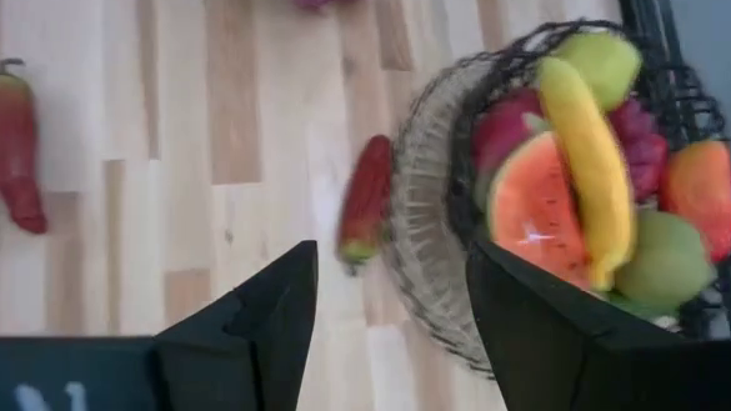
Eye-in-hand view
> Relative to the gripper in the camera image, which side does the yellow banana leave unoccupied, right or left?
Left.
> If you number the objects in this photo along a horizontal line so that the long red toy pepper at (4,94) gets a smaller number than the yellow banana, do you start counting from the right or left?
Left.
> When the long red toy pepper at (4,94) is dragged toward the photo's centre, which side of it leads, left or right?
Right.
